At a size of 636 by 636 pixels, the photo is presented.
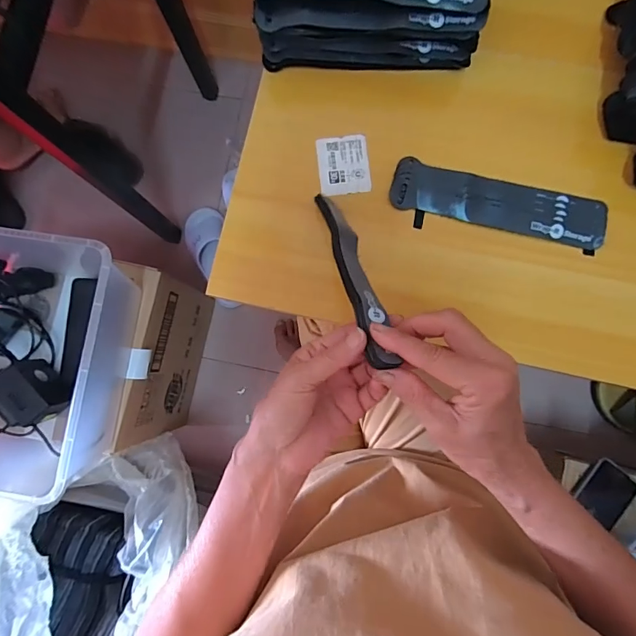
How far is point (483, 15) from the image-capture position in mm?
349

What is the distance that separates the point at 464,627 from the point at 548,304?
281 millimetres

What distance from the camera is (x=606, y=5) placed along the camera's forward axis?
1.364ft

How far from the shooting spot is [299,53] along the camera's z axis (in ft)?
1.332

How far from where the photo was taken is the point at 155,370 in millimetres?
678

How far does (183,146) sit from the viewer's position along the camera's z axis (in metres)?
0.959

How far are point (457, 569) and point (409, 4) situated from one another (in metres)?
0.429

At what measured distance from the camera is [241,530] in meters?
0.283

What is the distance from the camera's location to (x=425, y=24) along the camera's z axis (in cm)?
35.8

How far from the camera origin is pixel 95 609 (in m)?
0.595

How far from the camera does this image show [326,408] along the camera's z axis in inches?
12.08

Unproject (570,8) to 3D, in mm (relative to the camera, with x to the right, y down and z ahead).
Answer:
(264, -324, 431)

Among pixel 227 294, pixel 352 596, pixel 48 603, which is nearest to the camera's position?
pixel 352 596

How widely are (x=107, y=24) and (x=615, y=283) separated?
107.0 cm

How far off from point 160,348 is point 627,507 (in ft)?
2.642

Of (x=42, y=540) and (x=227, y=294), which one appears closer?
(x=227, y=294)

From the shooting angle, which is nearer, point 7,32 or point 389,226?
point 389,226

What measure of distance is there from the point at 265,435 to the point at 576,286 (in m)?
0.316

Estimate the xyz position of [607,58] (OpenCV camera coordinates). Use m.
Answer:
(0.285, -0.255, 0.404)

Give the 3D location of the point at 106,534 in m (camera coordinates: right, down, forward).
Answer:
(-0.318, 0.325, 0.618)

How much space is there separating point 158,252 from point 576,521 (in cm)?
92.8

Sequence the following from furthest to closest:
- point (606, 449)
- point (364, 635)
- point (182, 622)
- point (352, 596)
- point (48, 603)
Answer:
point (606, 449)
point (48, 603)
point (182, 622)
point (352, 596)
point (364, 635)

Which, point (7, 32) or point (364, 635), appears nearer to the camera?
point (364, 635)
